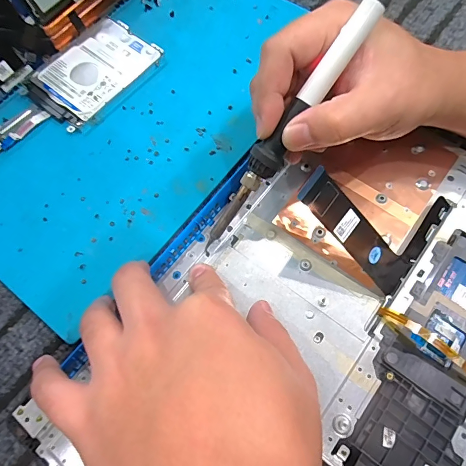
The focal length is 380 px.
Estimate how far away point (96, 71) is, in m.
0.33
